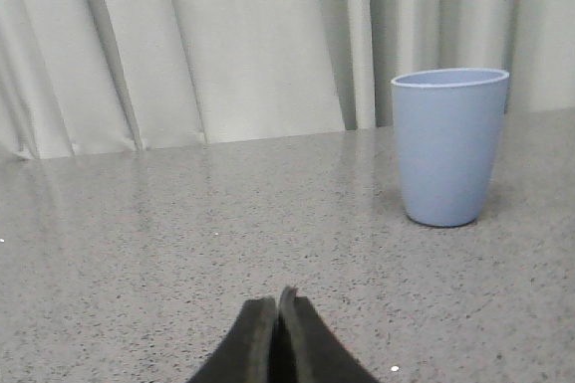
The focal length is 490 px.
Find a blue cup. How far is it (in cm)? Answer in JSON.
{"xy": [446, 109], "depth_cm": 32.0}
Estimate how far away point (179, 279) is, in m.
0.329
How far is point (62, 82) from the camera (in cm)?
63.4
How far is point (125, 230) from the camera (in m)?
0.417
